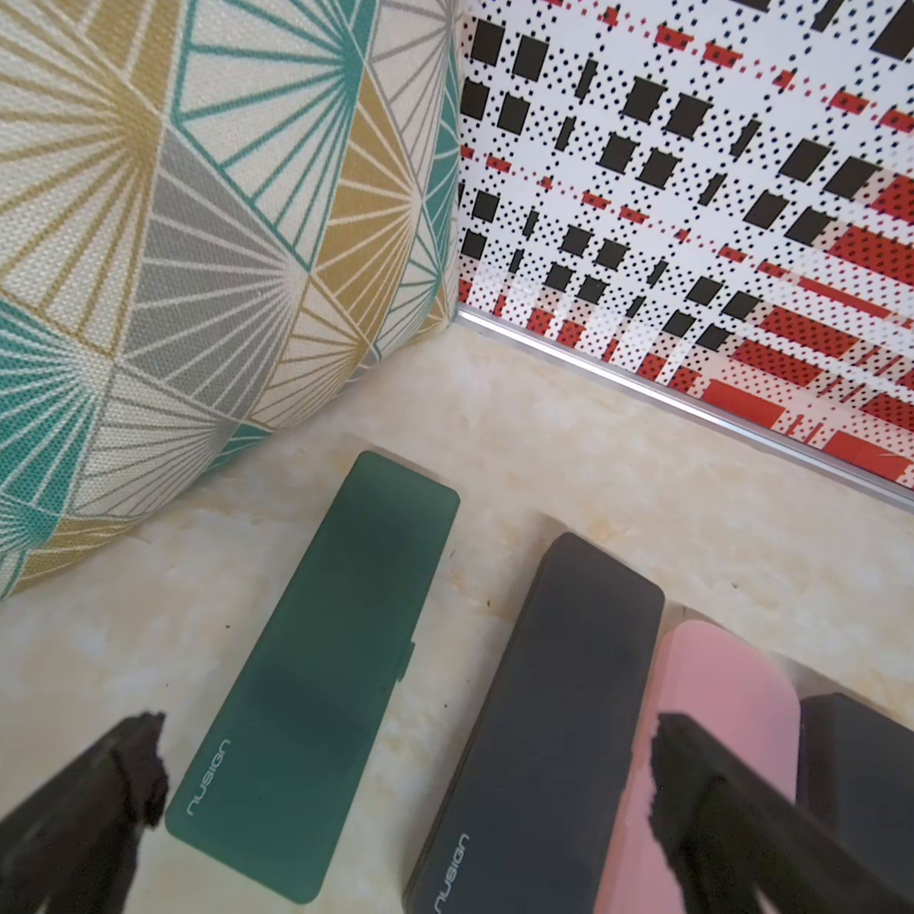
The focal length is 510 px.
1. What lateral correction lines the TCP up with the dark green case at (264,797)?
Roughly 5.7 centimeters to the left.
2. displacement to the black case at (512,854), fingertip origin, gripper axes
About 4.7 centimeters to the right, 15.1 centimeters down and 5.9 centimeters forward.
3. How far in the gripper's pointing direction does the dark green case at (264,797) lie beyond the fingertips?
Approximately 6.7 centimeters.
4. Before grasping, in my camera's picture, do I need to go up or down to point straight at the dark green case at (264,797)?
Go down.
